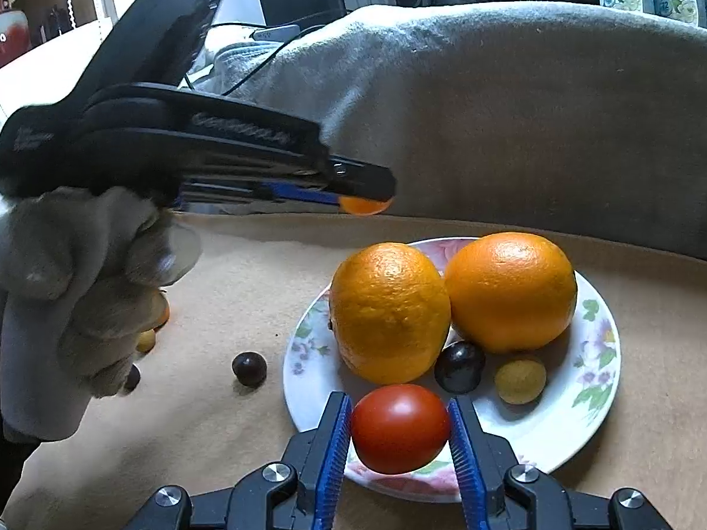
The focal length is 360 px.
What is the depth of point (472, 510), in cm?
7.7
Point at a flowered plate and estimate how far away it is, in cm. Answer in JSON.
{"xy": [547, 430], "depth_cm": 14.6}
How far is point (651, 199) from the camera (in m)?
0.20
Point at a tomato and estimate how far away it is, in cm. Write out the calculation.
Pixel: (400, 425)
Endpoints: (353, 441), (447, 414)
Size in pixels = sqrt((447 - 353)^2 + (441 - 414)^2) = 98 px
Real size: about 3.1 cm
Depth = focal length * real size / size in pixels = 360 * 3.1 / 98 = 11.4 cm
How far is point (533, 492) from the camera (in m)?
0.07
